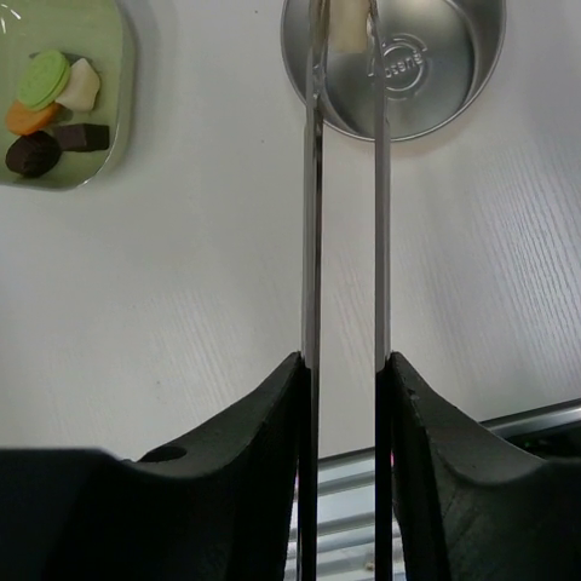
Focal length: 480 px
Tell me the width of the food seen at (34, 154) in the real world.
1.3 in

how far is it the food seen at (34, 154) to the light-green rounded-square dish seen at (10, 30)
3.7 in

